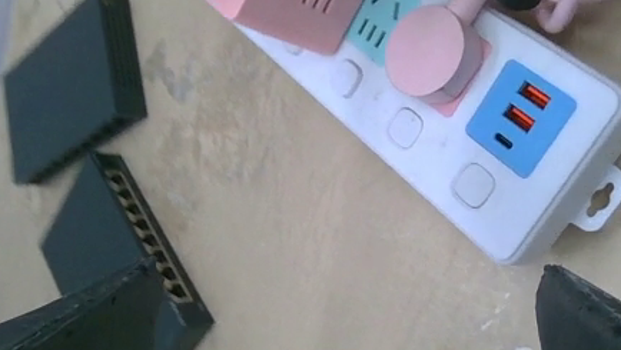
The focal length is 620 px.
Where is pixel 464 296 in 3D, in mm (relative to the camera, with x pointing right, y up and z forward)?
(72, -56, 277)

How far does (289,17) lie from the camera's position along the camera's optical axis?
10.41 inches

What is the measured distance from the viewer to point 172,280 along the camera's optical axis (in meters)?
0.40

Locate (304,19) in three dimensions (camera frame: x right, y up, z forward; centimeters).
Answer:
(-0.2, 6.7, 26.9)

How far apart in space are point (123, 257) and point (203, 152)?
0.292 ft

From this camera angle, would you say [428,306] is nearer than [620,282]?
No

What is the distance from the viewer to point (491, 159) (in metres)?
0.23

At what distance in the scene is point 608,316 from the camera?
10.5 centimetres

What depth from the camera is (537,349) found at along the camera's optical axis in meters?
0.25

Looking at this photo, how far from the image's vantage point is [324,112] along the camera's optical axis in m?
0.34

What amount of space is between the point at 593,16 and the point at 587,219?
0.09 metres

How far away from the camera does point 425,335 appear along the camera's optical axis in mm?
291

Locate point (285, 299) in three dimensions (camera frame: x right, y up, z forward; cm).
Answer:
(-1.3, -7.1, 35.5)

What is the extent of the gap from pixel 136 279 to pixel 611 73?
0.20 metres

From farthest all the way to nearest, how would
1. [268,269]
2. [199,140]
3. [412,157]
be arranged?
[199,140] → [268,269] → [412,157]

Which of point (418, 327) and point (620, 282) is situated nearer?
point (620, 282)

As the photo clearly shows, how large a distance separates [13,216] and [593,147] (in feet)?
1.75

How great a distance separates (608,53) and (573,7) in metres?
0.03

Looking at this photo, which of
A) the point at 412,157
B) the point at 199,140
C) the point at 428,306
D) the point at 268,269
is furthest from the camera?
the point at 199,140

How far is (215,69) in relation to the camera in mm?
406

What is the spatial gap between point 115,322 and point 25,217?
49.9cm

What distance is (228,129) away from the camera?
39.5 cm

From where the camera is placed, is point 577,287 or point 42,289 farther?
point 42,289
